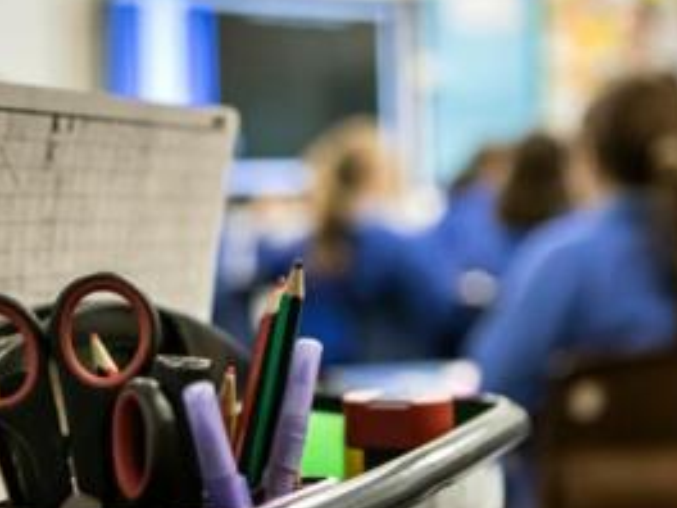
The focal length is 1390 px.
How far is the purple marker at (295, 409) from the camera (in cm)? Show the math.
Edge pixels: (315, 339), (276, 497)
True span across the line of sight ≈ 6.4 cm
Apparent span = √((315 − 276)² + (497 − 339)²) = 163 px
Distance = focal length × true span ÷ apparent span = 1390 × 6.4 ÷ 163 = 54.6 cm
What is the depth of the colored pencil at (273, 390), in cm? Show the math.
Edge pixels: (299, 259), (249, 488)
True span across the line of sight ≈ 8.9 cm
Apparent span = √((299 − 249)² + (488 − 259)²) = 234 px
Distance = focal length × true span ÷ apparent span = 1390 × 8.9 ÷ 234 = 52.9 cm
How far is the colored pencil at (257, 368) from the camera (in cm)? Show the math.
Edge pixels: (282, 279), (235, 455)
True span across the line of sight ≈ 7.0 cm
Apparent span = √((282 − 235)² + (455 − 279)²) = 182 px
Distance = focal length × true span ÷ apparent span = 1390 × 7.0 ÷ 182 = 53.5 cm
